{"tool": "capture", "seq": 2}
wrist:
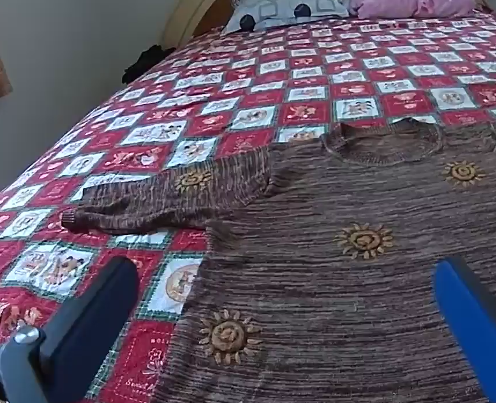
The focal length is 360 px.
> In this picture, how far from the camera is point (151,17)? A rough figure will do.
about 185 cm
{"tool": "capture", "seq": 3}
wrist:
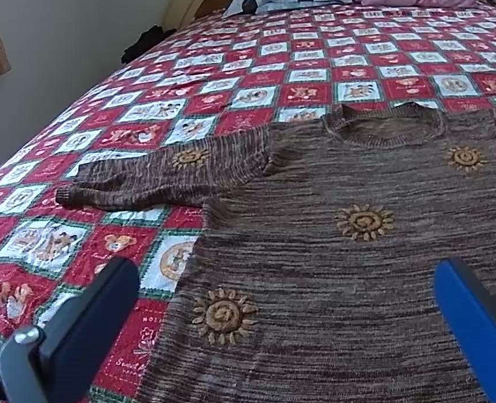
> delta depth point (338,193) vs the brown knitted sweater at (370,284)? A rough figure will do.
about 10 cm
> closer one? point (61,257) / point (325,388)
point (325,388)
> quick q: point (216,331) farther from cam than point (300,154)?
no
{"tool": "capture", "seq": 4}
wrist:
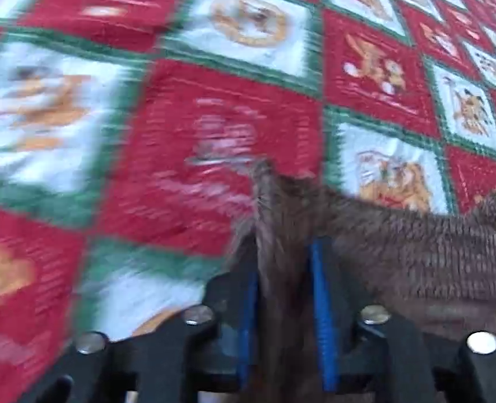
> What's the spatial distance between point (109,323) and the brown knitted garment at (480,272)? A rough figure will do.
about 17 cm
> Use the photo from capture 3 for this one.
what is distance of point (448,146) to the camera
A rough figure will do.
about 39 cm
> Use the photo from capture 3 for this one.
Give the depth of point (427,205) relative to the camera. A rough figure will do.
about 32 cm
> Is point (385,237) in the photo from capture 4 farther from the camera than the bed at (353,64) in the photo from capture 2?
no
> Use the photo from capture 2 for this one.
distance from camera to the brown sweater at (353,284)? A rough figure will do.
about 29 cm
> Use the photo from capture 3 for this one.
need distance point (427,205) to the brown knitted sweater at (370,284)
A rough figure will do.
about 11 cm
